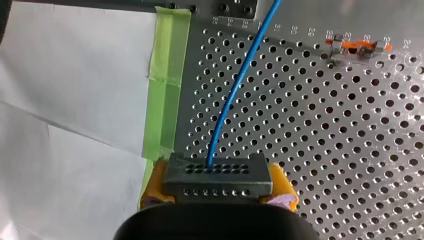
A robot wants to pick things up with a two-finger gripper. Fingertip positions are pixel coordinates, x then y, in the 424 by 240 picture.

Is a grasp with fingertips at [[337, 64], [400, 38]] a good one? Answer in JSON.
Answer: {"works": false, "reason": "slips"}

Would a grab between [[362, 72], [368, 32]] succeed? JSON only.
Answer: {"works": true}

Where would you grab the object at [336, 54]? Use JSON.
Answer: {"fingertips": [[361, 30], [361, 73]]}

